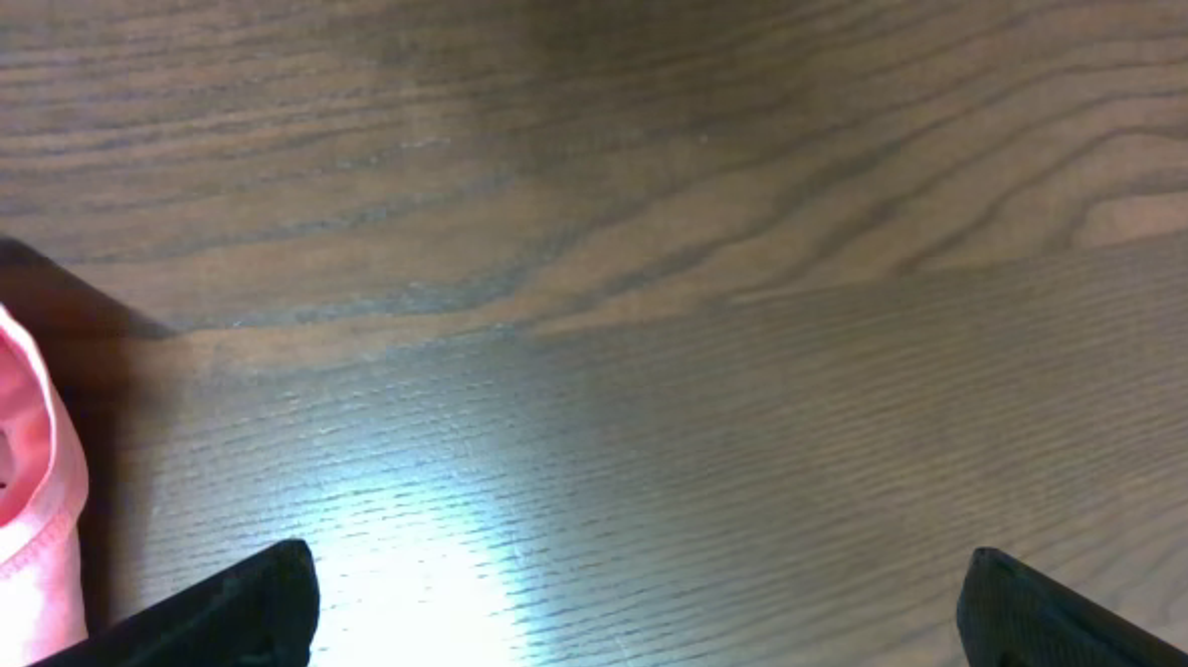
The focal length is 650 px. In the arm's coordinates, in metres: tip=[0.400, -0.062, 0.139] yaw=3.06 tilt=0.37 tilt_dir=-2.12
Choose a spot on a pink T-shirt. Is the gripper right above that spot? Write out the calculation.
Pink T-shirt: at (43, 459)
Where the gripper would land: (570, 413)
Offset right in the image ≈ -0.168 m
Offset up in the image ≈ -0.009 m
Image right, in the arm's axes = (cos(yaw), sin(yaw)) = (cos(3.06), sin(3.06)) = (-0.997, 0.082)
Image up, in the arm's axes = (-sin(yaw), cos(yaw)) = (-0.082, -0.997)
Move = offset right × image right + offset up × image up = -0.168 × (-0.997, 0.082) + (-0.009) × (-0.082, -0.997) = (0.168, -0.005) m
New position = tip + move = (0.400, -0.062) + (0.168, -0.005) = (0.568, -0.067) m
Length of the move = √(0.168² + (-0.005)²) = 0.168 m
Lined up (within 0.02 m)? 0.168 ≥ 0.02, so no
